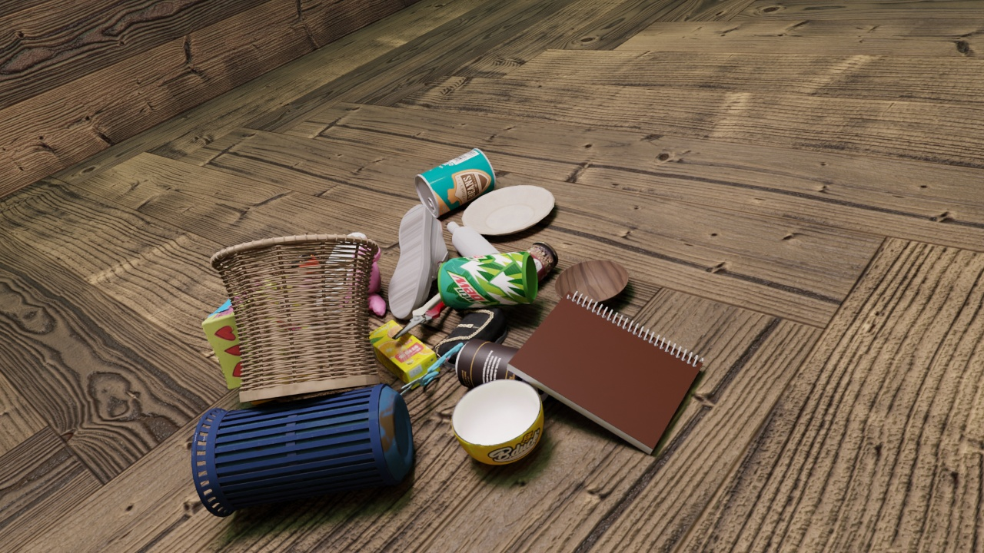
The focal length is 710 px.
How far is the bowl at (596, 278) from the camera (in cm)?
113.8
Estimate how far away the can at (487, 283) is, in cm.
112.1
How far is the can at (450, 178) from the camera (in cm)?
150.7
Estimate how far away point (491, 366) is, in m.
0.957
